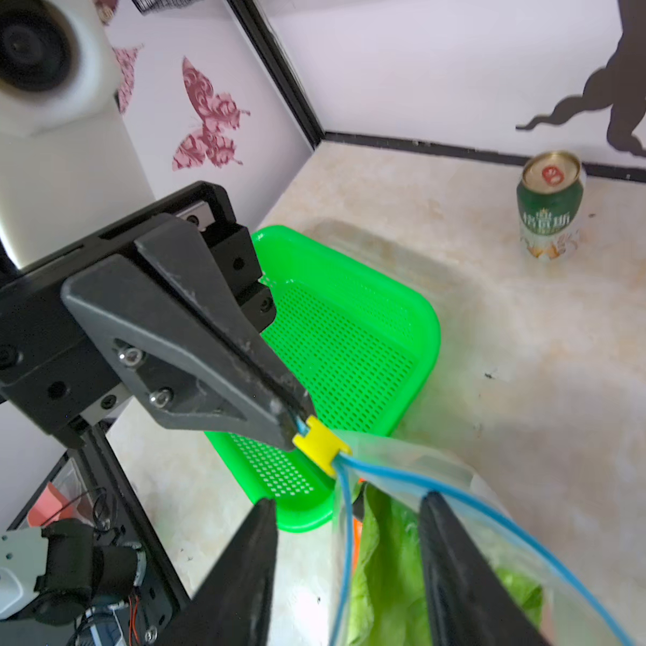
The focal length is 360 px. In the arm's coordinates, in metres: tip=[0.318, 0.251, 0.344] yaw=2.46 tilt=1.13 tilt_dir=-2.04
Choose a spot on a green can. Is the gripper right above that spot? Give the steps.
Green can: at (549, 191)
Spot straight below the gripper: (486, 561)
Error right in the picture ≈ 0.139 m
Error up in the picture ≈ 0.283 m
Picture right, in the arm's axes = (cos(yaw), sin(yaw)) = (cos(2.46), sin(2.46)) = (-0.777, 0.630)
Picture up, in the arm's axes = (-sin(yaw), cos(yaw)) = (-0.630, -0.777)
Move = error right · picture right + error up · picture up = 0.139 · (-0.777, 0.630) + 0.283 · (-0.630, -0.777) = (-0.286, -0.132) m
Goal = tip + move = (0.318, 0.251) + (-0.286, -0.132) = (0.032, 0.119) m
Length of the move = √((-0.286)² + (-0.132)²) = 0.315 m
Lined up (within 0.02 m)? 0.315 ≥ 0.02, so no
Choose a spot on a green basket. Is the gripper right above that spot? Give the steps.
Green basket: at (352, 332)
Spot straight below the gripper: (486, 561)
Error right in the picture ≈ -0.127 m
Error up in the picture ≈ 0.261 m
Picture right, in the arm's axes = (cos(yaw), sin(yaw)) = (cos(2.46), sin(2.46)) = (-0.777, 0.630)
Picture up, in the arm's axes = (-sin(yaw), cos(yaw)) = (-0.630, -0.777)
Move = error right · picture right + error up · picture up = -0.127 · (-0.777, 0.630) + 0.261 · (-0.630, -0.777) = (-0.066, -0.283) m
Goal = tip + move = (0.318, 0.251) + (-0.066, -0.283) = (0.252, -0.032) m
Length of the move = √((-0.066)² + (-0.283)²) = 0.291 m
Lined up (within 0.02 m)? 0.291 ≥ 0.02, so no
